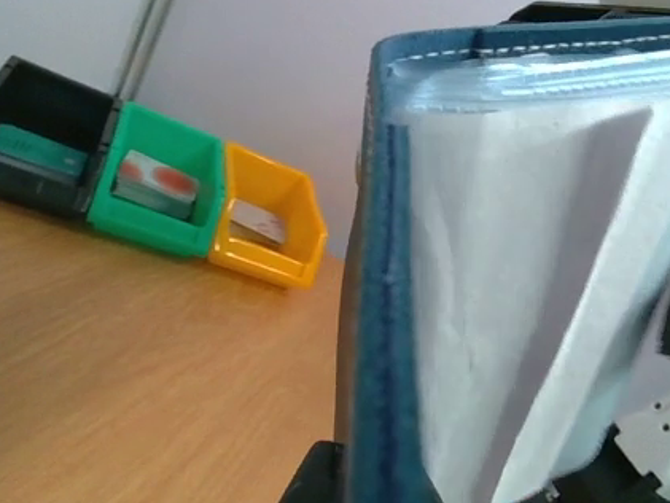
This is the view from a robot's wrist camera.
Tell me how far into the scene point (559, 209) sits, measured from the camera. about 85 millimetres
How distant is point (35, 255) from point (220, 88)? about 411 millimetres
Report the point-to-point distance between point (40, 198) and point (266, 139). about 354 millimetres
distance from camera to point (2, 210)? about 587 millimetres
